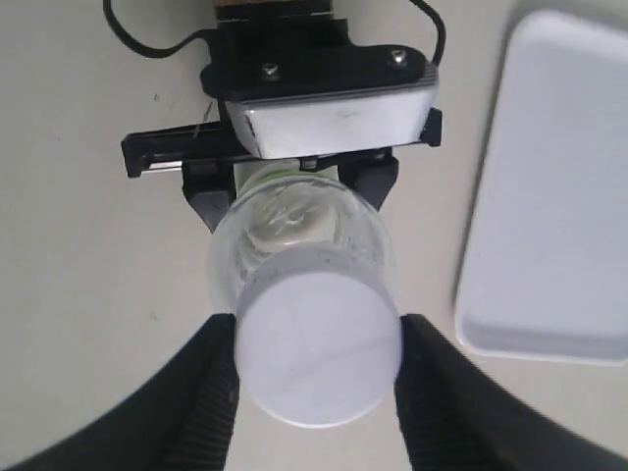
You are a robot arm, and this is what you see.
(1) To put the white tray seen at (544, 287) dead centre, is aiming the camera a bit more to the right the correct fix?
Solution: yes
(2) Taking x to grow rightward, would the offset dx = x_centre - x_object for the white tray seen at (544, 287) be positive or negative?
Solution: negative
